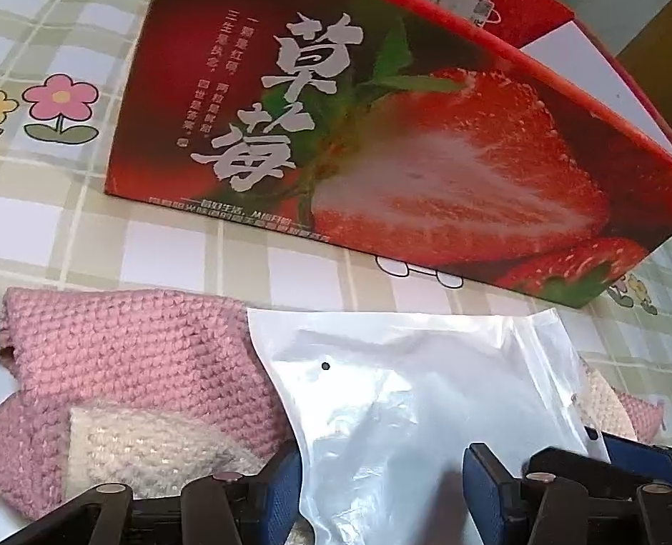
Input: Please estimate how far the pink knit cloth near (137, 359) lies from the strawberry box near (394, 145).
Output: ~13.2 centimeters
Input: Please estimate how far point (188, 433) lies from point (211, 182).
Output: ~12.1 centimeters
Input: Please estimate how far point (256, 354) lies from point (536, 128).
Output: ~14.9 centimeters
